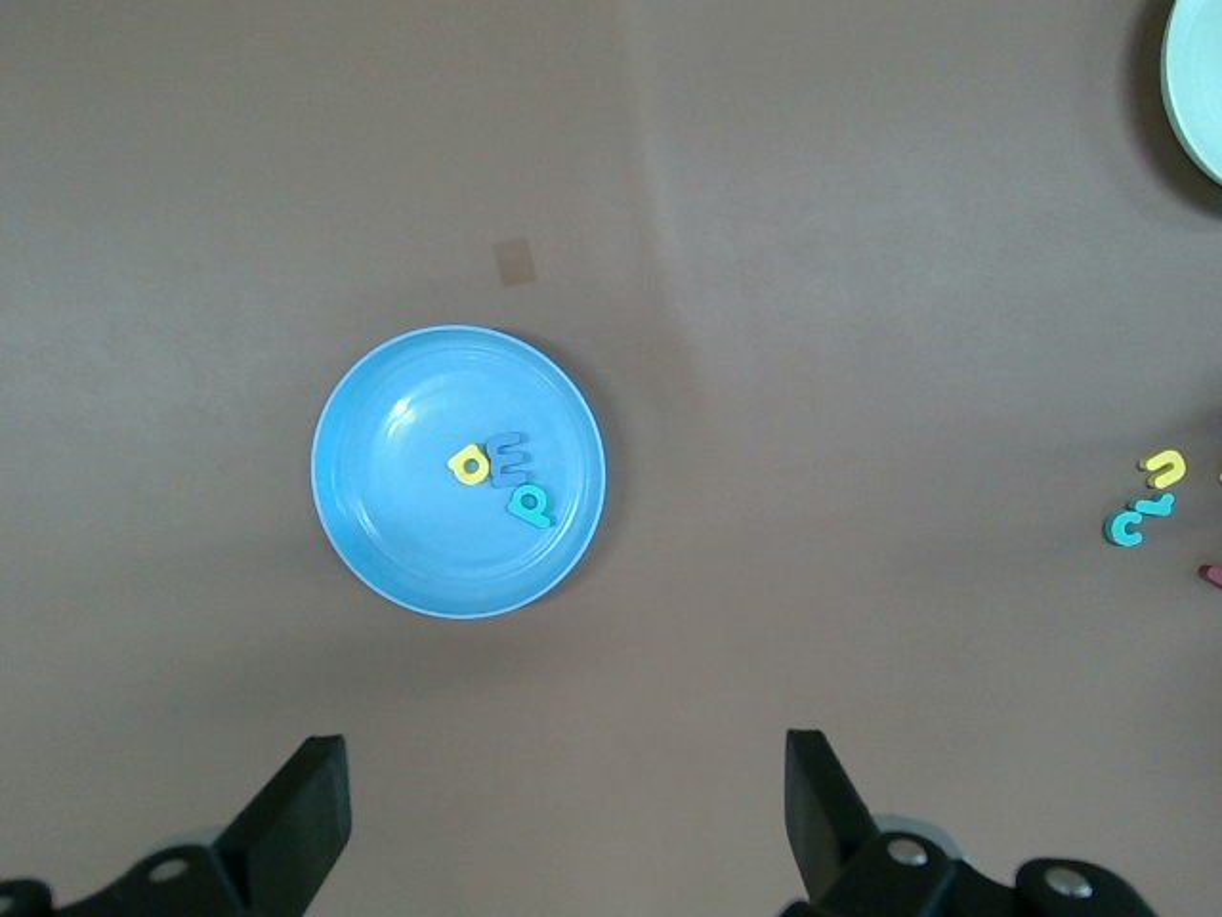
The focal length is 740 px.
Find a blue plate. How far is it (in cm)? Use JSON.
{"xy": [434, 543], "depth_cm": 52.1}
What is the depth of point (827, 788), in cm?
12.4
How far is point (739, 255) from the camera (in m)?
0.501
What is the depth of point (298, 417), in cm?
51.6
